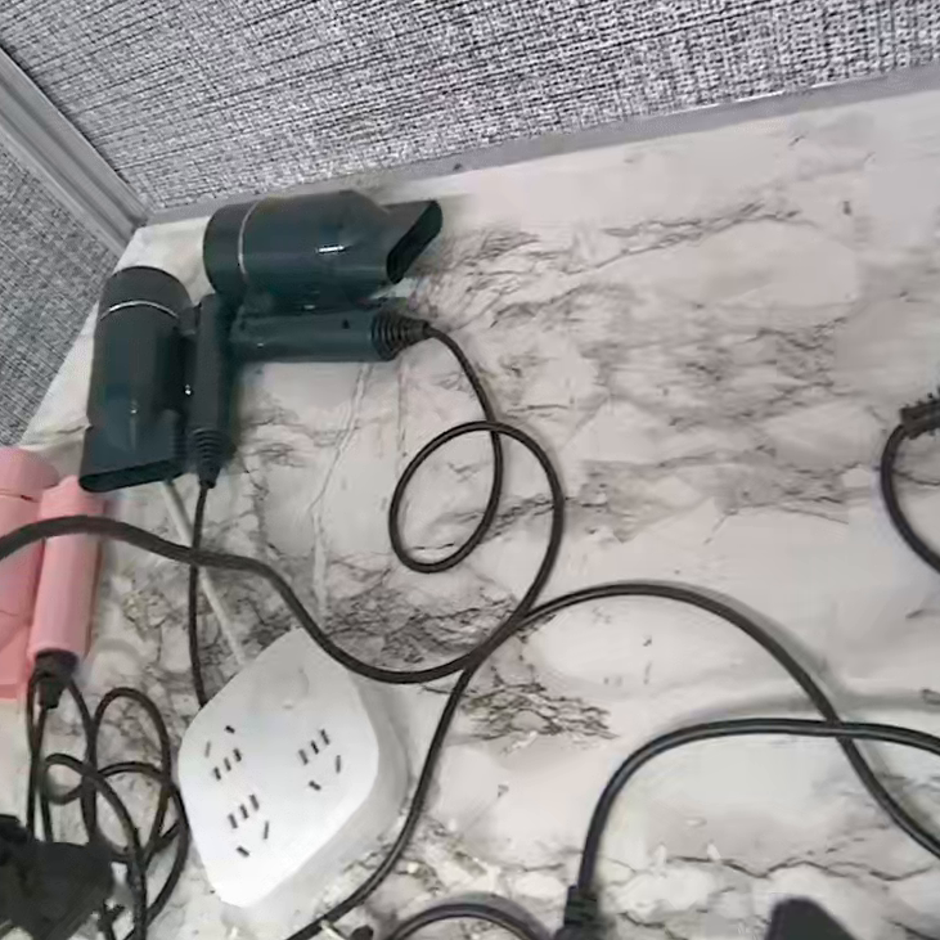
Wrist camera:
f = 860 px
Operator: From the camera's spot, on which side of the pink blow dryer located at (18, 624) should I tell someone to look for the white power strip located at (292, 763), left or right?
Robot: right
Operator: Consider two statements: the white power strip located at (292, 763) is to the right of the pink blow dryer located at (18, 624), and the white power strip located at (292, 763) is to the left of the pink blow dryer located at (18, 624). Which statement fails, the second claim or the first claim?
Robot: the second claim
